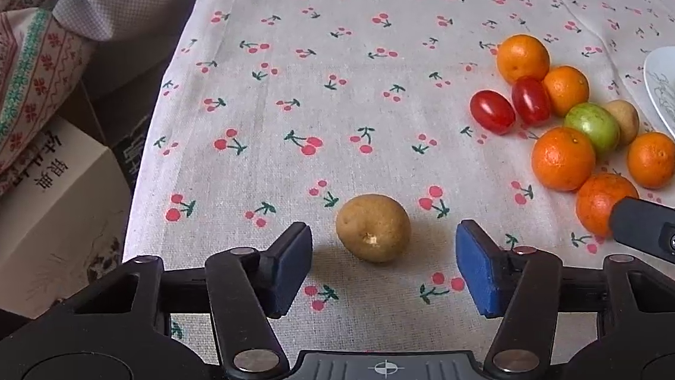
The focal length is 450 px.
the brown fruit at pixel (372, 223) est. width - 0.027 m
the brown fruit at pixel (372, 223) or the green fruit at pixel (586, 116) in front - the brown fruit
